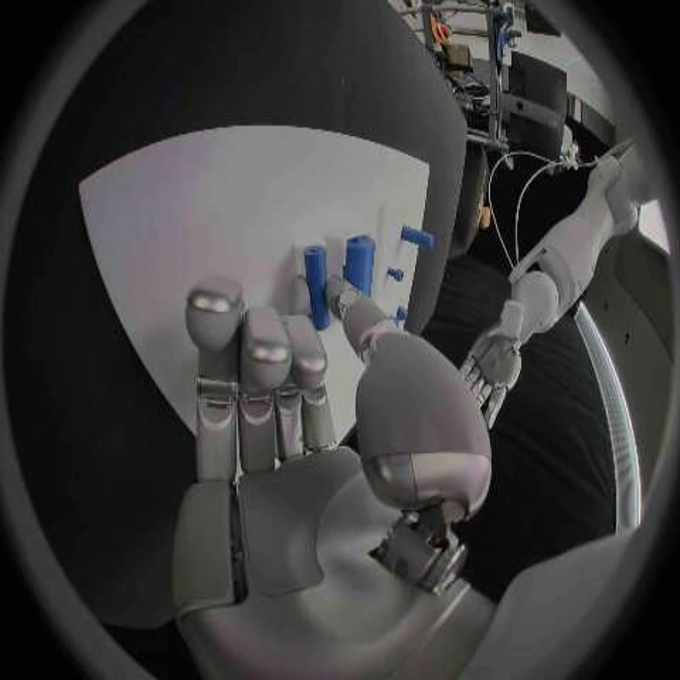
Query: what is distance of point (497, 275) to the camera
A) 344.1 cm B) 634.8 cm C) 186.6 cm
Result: C
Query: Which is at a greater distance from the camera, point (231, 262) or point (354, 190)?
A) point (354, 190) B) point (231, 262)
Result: A
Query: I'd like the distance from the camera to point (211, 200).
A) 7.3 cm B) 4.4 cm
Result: A
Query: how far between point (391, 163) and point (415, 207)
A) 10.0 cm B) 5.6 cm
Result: A
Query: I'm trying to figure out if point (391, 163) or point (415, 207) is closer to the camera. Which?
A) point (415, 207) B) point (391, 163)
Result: B
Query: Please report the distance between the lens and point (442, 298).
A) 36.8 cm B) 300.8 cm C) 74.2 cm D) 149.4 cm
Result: D
